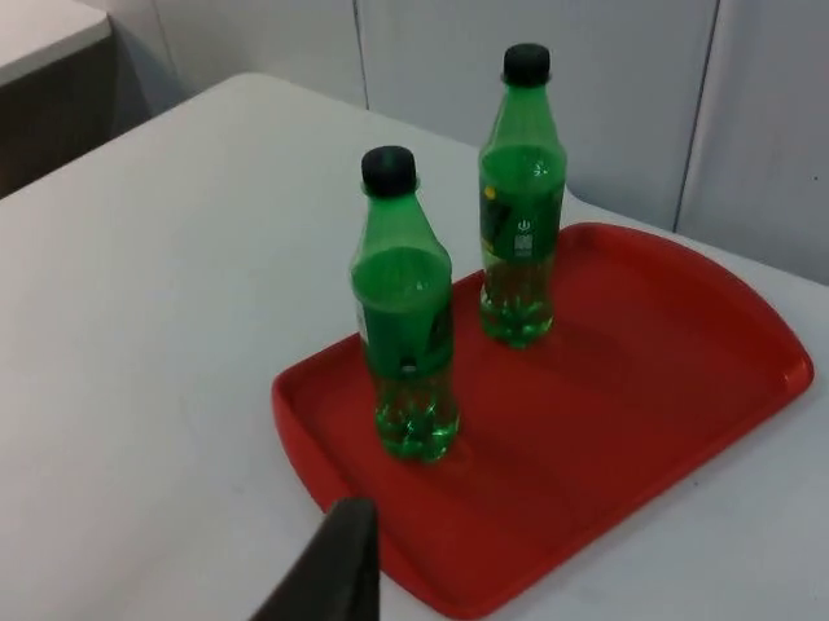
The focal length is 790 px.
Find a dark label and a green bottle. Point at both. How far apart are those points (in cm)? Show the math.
Dark label: at (520, 223), depth ≈ 55.5 cm
Green bottle: at (402, 265), depth ≈ 45.6 cm
Gap in the image plane ≈ 9.0 cm
Depth gap = 55.5 − 45.6 = 9.9 cm
Straight-line distance = √(gap in the image plane² + depth gap²) = √(9.0² + 9.9²) = 13.4 cm
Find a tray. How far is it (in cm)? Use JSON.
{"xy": [663, 359], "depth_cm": 62.6}
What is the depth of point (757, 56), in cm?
63.0
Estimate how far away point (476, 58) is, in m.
0.809
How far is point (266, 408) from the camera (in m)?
0.625
